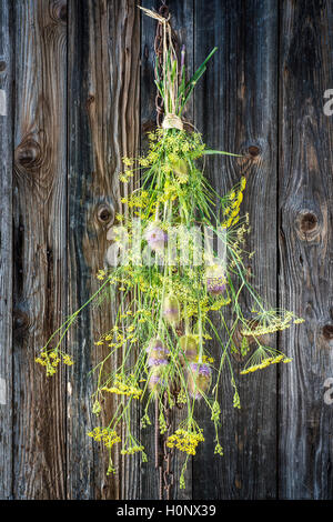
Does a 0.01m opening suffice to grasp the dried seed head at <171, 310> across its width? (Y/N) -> N
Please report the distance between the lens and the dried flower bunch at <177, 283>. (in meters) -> 1.104m
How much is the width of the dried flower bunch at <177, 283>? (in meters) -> 0.379m
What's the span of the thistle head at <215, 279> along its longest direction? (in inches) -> 2.1in
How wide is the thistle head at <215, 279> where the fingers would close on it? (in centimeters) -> 3.3cm
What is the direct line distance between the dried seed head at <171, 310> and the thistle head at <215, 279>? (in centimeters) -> 9.6cm
